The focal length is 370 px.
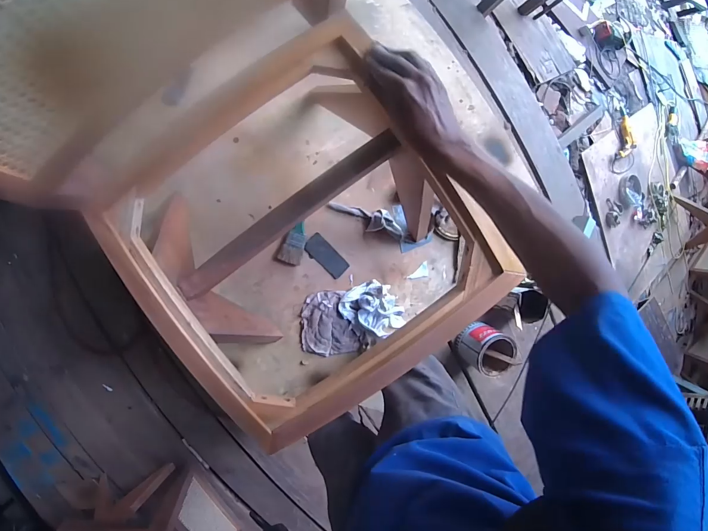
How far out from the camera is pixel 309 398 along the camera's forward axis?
51.0 centimetres

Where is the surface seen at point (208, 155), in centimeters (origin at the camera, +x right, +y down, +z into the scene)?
(-38.3, -28.8, 88.1)

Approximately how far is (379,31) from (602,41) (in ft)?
5.860

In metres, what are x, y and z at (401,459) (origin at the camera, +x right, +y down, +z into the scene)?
(0.073, 0.288, 0.485)

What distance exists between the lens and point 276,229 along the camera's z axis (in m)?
0.552

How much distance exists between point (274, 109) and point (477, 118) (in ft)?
1.835

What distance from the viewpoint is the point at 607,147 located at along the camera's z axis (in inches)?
64.86

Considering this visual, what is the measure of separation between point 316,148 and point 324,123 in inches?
2.80

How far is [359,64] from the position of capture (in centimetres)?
44.4

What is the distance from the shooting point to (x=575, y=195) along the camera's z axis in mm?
1450

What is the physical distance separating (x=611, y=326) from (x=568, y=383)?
0.211ft

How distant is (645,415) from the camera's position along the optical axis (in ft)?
0.562

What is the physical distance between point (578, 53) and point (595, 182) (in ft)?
2.585

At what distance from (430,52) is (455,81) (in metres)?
0.110

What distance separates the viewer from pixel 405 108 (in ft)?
1.303

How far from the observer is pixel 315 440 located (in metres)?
0.879

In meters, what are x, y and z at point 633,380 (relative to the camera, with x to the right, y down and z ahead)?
(0.207, 0.089, 0.202)

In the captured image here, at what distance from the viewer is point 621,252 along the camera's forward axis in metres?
1.730
